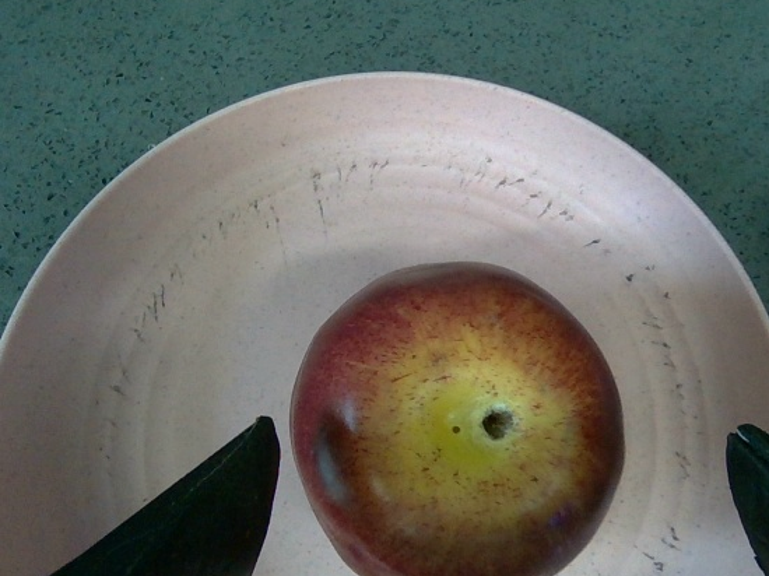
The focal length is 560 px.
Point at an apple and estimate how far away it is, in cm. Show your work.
Location: (457, 442)
Edges: (300, 477), (616, 384)
Apparent size = √((616 - 300)² + (477 - 384)²) = 329 px
Actual size ≈ 6.8 cm
Distance from the camera = focal length × actual size / apparent size = 560 × 6.8 / 329 = 11.6 cm
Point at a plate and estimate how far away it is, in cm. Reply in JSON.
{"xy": [160, 330], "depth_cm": 17.7}
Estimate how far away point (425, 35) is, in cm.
24.4
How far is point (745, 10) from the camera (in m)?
0.272
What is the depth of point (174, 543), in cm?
7.0
